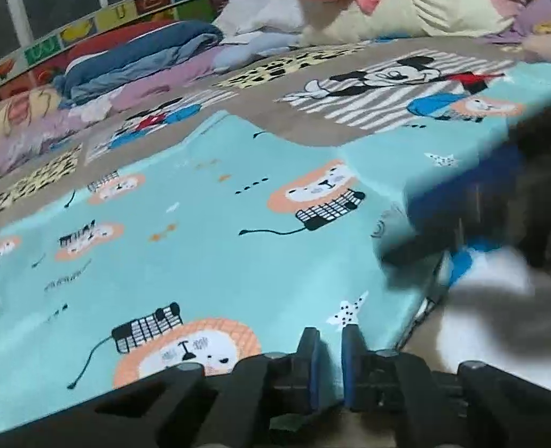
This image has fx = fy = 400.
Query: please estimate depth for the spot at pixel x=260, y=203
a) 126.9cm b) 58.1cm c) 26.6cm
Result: c
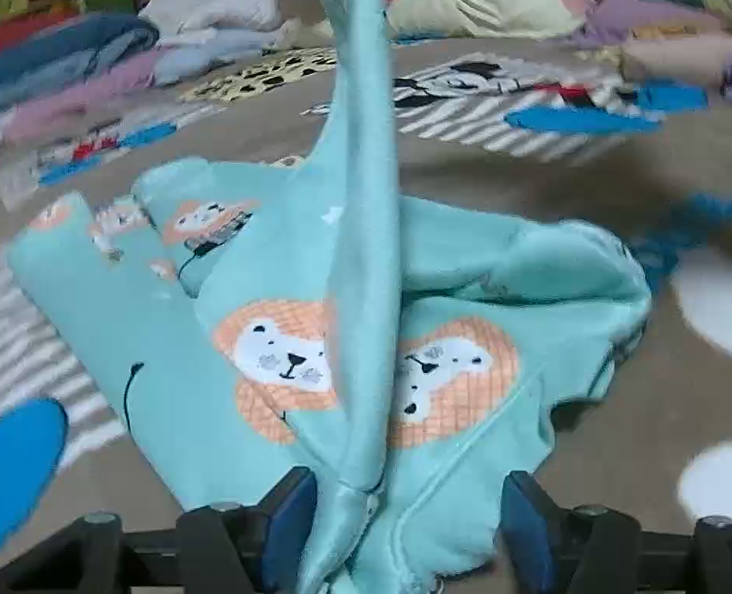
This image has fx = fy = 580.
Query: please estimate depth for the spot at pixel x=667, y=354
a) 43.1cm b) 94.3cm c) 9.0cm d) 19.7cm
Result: d
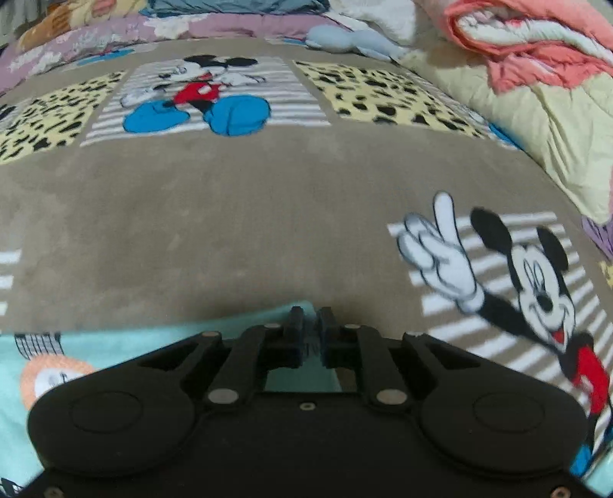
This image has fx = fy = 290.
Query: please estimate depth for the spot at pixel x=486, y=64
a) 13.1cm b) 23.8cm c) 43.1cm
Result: c
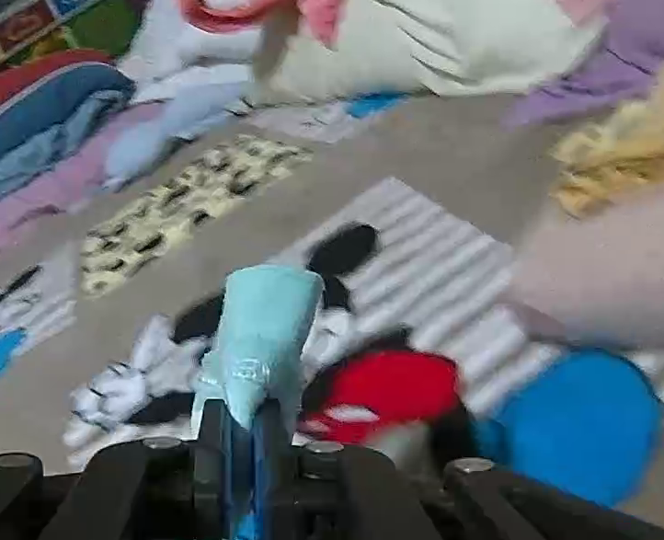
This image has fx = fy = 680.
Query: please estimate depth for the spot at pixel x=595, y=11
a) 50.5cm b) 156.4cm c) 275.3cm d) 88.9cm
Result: a
